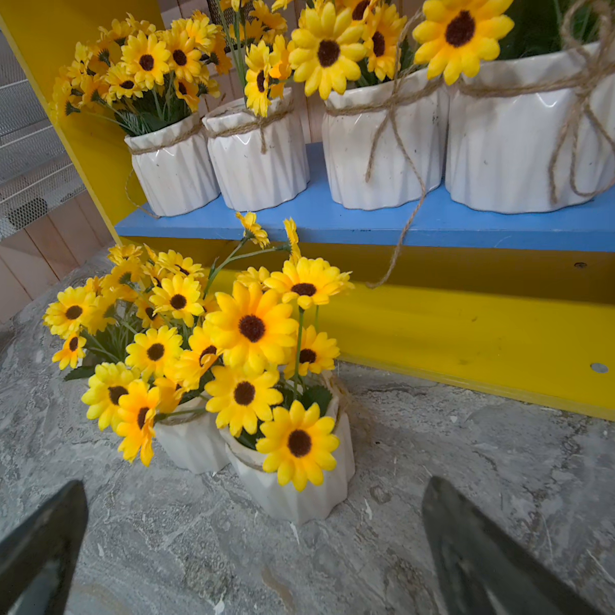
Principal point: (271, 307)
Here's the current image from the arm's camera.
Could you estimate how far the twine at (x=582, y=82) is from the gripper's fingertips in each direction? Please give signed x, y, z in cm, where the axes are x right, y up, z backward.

(16.0, 15.2, -7.4)

